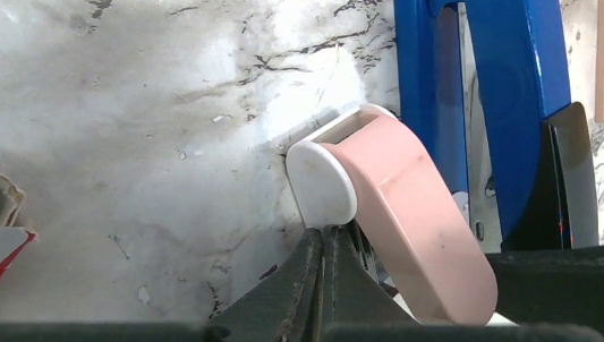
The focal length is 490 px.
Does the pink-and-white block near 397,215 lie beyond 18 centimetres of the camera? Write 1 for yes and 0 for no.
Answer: 0
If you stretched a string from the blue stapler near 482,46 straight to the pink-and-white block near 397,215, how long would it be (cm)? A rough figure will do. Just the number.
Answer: 6
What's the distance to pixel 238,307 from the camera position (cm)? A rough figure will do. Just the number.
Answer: 9
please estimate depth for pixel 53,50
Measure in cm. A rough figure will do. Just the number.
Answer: 10
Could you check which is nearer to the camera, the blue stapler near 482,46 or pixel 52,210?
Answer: pixel 52,210
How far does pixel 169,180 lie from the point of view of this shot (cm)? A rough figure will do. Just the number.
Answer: 12
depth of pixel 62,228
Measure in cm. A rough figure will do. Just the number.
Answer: 11
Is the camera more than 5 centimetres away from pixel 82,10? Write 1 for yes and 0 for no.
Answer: 1
